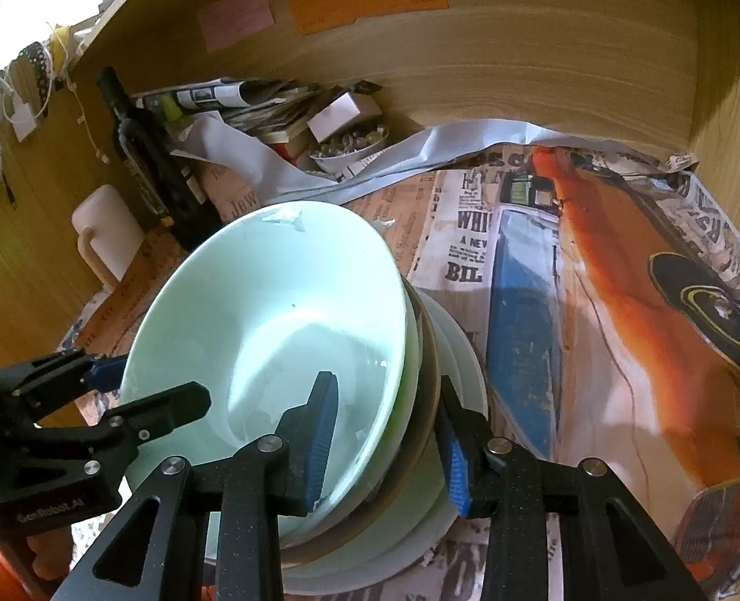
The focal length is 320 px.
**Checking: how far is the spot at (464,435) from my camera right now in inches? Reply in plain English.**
It's about 3.3 inches away.

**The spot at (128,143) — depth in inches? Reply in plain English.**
Estimated at 11.1 inches.

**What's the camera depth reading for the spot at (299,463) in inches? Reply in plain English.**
I'd estimate 2.9 inches.

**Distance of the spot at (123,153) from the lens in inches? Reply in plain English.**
Depth: 11.4 inches.

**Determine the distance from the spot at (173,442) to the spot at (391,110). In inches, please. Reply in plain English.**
Straight line: 17.4 inches.

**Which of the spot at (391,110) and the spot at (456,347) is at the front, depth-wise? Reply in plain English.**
Closer: the spot at (456,347)

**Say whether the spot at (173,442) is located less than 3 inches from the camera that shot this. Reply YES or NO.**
NO

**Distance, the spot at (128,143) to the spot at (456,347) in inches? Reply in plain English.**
Straight line: 16.6 inches.

